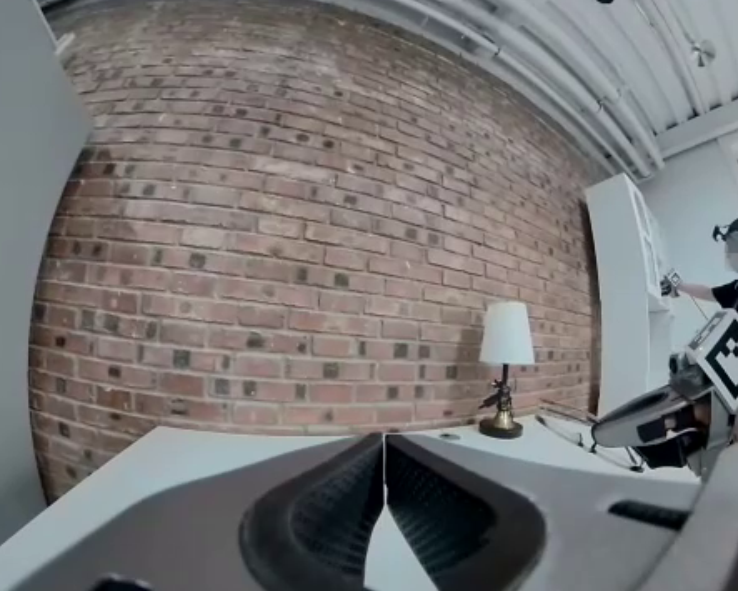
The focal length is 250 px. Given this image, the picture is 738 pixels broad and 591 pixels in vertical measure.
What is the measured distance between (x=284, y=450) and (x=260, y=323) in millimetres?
290

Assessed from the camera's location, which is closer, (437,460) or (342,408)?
(437,460)

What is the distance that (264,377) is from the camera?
1.802 ft

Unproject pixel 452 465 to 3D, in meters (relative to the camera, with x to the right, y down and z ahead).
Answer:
(0.027, 0.056, 0.070)

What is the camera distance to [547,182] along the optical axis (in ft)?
3.540

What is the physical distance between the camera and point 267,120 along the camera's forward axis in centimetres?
64.3

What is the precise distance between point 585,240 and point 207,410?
5.982 ft

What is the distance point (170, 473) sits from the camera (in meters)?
0.286

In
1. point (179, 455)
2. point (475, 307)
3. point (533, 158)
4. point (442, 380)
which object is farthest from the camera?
point (533, 158)

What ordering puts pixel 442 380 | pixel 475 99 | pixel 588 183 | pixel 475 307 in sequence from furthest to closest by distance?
pixel 588 183, pixel 475 99, pixel 475 307, pixel 442 380

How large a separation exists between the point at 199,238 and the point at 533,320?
114.0cm

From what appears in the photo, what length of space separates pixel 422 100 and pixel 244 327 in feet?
3.389

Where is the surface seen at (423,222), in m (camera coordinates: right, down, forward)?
(0.170, -0.231, 0.762)

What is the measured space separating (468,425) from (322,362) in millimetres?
517

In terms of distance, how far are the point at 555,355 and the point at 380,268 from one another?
0.863 m

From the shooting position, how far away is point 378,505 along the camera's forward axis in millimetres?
89

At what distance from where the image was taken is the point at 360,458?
0.271ft

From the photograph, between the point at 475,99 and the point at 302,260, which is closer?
the point at 302,260

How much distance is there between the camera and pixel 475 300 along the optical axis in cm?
78.7

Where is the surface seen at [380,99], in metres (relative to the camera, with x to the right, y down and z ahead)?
(0.037, -0.714, 0.791)

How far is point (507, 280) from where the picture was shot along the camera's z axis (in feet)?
2.802

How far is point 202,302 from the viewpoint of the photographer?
0.529 meters

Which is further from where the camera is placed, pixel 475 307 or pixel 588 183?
pixel 588 183
